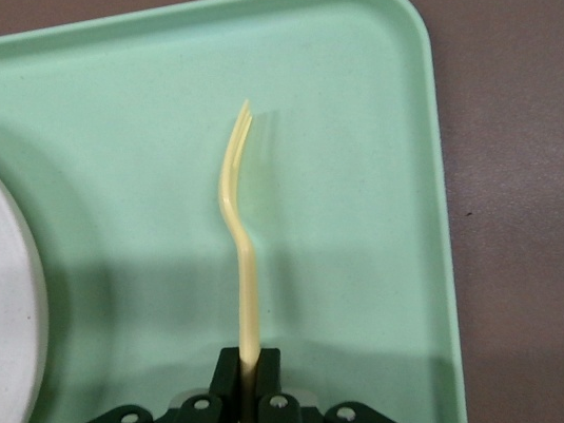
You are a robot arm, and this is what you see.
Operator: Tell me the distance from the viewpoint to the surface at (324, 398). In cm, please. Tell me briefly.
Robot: It's 16 centimeters away.
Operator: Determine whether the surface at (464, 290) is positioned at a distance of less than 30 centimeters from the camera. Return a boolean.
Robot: True
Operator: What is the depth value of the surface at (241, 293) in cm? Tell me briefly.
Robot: That's 16 centimeters.
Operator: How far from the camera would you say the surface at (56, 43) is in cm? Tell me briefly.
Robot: Looks like 18 centimeters.
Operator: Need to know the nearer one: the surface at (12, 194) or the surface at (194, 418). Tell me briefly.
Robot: Should be the surface at (194, 418).
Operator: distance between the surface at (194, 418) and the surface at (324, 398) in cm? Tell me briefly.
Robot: Just about 7 centimeters.
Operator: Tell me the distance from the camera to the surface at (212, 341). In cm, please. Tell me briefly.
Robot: About 17 centimeters.
